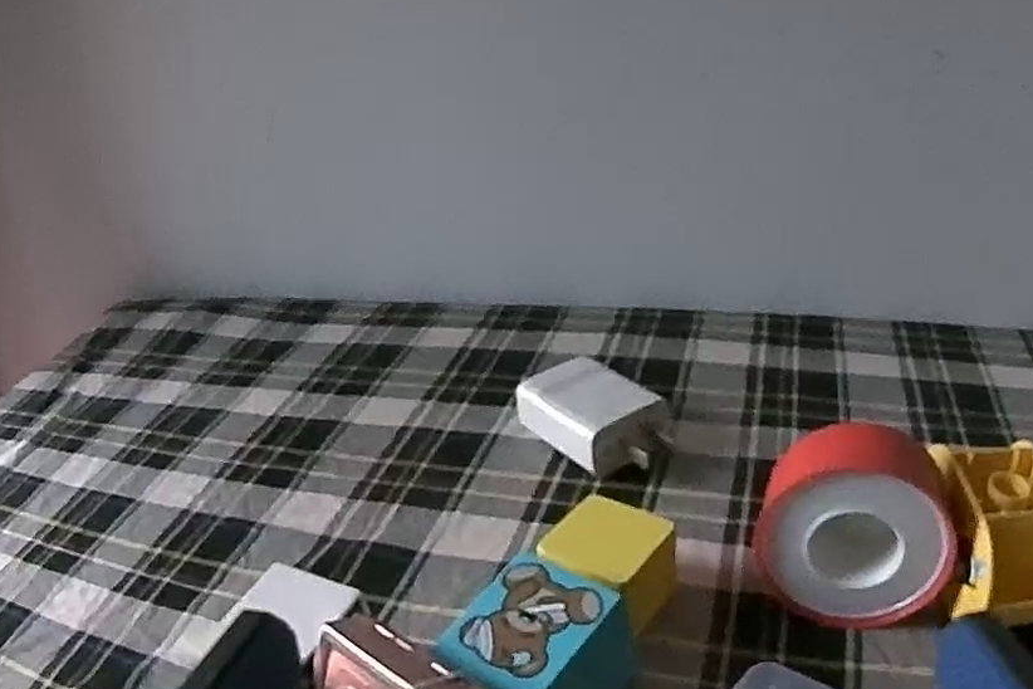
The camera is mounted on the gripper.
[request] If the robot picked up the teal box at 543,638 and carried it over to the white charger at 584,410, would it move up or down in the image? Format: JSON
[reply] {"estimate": "up"}
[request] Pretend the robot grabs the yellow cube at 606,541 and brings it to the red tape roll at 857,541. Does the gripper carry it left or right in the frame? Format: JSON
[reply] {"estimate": "right"}
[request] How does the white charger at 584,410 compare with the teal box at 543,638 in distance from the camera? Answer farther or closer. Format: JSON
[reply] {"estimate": "farther"}
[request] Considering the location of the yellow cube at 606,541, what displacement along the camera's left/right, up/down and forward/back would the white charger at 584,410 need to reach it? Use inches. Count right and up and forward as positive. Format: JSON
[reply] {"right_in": 0.3, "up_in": -1.4, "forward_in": -2.9}
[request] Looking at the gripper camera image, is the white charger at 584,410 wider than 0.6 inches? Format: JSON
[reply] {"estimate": true}
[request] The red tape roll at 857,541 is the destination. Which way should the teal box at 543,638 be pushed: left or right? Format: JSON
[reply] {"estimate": "right"}
